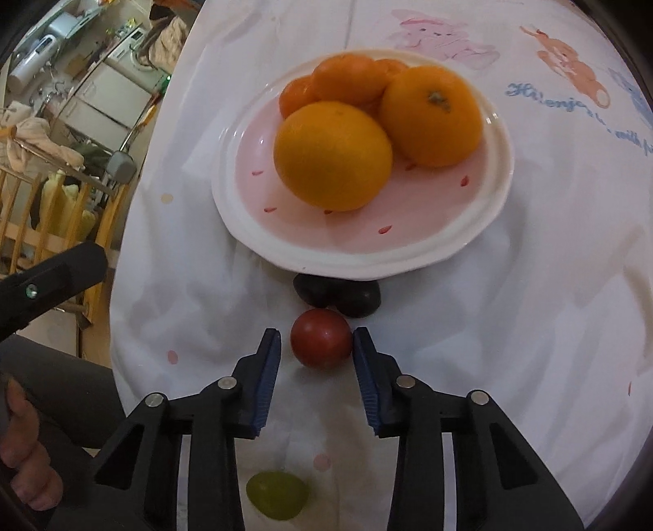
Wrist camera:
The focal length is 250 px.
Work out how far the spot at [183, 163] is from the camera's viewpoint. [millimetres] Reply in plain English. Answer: I'd say 184 mm.
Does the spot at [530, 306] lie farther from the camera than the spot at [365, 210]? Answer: No.
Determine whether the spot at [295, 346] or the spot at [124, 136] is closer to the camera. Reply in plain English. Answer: Pretty sure it's the spot at [295, 346].
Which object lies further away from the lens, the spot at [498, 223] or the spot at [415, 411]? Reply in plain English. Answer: The spot at [498, 223], by depth.
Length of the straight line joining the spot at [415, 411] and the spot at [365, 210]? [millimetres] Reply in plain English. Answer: ~109 mm
